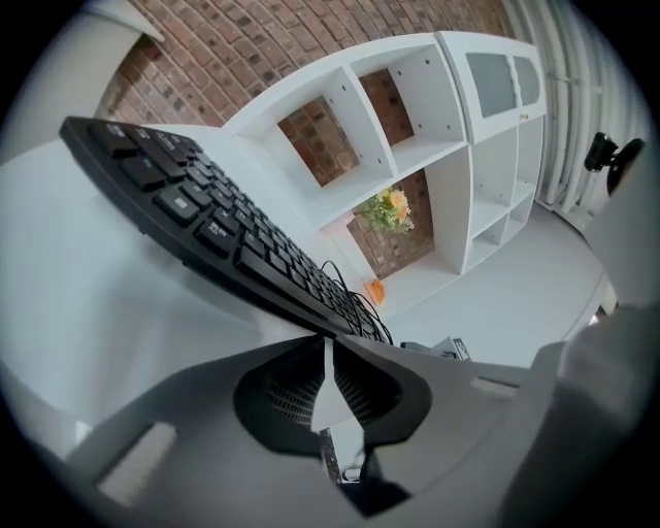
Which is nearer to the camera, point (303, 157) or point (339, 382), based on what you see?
point (339, 382)

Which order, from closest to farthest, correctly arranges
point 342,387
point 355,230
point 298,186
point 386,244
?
point 342,387 → point 298,186 → point 355,230 → point 386,244

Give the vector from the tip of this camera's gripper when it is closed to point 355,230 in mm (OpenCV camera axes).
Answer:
(120, -214, 682)

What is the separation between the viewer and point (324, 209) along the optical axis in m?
0.388

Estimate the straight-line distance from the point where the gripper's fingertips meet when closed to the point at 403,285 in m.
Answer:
0.897

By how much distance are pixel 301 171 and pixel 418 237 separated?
811mm

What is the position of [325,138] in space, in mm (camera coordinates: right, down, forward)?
(-19, -451, 482)

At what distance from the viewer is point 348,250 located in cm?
74.0

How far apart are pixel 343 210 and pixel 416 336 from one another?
39.83 inches

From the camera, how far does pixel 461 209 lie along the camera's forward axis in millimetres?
473

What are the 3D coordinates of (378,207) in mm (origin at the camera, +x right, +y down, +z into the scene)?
(141, -156, 427)

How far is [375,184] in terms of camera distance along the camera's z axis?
340 millimetres

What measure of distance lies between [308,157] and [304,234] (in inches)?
14.29

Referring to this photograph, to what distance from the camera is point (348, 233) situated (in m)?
0.686

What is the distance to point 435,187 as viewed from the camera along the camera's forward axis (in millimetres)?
551

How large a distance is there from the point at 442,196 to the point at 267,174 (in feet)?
2.170

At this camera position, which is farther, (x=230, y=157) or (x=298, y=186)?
(x=298, y=186)

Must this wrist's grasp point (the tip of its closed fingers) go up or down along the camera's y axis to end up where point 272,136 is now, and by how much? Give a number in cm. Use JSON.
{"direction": "up", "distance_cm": 43.3}

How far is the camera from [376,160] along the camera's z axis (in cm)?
34.5

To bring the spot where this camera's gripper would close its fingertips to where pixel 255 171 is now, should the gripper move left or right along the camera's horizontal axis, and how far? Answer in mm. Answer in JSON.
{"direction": "left", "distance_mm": 150}

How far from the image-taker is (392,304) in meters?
0.854

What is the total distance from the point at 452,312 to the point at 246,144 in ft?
4.326

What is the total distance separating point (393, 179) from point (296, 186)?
31.7 centimetres

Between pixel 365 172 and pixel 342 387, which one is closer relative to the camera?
pixel 342 387

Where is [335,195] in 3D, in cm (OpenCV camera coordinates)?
(1.4, -18.4, 41.2)

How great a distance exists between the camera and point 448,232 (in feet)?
2.137

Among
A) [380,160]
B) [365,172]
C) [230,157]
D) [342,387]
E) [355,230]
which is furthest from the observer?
[355,230]
